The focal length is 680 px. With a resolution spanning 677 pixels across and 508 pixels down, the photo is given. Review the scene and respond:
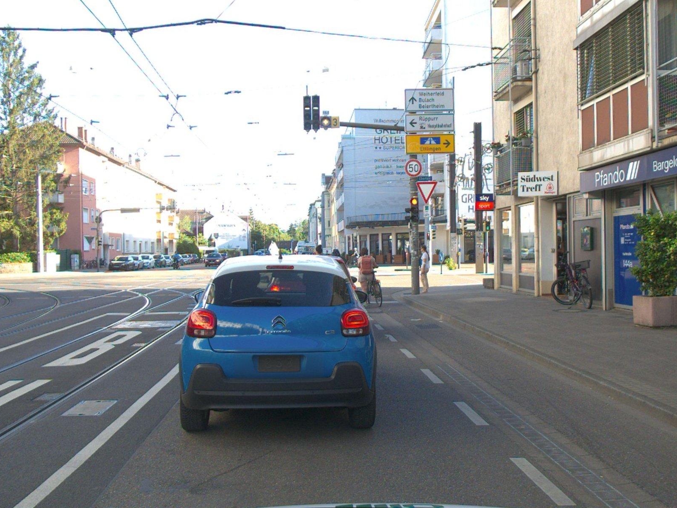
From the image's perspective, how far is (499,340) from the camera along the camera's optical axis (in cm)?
1137

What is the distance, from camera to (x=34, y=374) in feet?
28.5

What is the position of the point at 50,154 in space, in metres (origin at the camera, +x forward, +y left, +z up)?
(58.91, 24.61, 8.08)

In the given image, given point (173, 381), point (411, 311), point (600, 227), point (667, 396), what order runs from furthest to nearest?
1. point (411, 311)
2. point (600, 227)
3. point (173, 381)
4. point (667, 396)

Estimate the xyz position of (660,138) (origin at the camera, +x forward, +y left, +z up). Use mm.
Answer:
(11343, -5408, 1844)

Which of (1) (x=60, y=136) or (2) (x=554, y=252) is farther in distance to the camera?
(1) (x=60, y=136)

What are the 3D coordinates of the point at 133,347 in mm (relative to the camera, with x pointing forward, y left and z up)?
(11198, 3339, -1447)

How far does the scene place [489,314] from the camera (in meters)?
15.0

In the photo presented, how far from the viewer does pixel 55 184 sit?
62348 millimetres

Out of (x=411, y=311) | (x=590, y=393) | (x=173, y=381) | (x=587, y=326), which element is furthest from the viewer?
(x=411, y=311)

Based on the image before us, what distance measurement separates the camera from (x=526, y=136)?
1899cm

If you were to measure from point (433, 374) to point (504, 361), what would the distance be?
1.35 metres

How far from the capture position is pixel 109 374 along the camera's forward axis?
8860mm

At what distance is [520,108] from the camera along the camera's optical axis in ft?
67.3

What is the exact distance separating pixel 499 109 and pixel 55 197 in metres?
56.0

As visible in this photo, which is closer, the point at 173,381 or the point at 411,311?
the point at 173,381

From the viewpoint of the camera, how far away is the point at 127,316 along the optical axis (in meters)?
16.5

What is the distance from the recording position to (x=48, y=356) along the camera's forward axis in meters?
10.3

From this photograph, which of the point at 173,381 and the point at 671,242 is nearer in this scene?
the point at 173,381

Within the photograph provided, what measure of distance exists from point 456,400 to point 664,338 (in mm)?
4463

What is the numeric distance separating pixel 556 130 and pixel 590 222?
3.03 m

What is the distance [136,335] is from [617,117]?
32.4 feet

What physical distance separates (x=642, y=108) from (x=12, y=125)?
181 ft
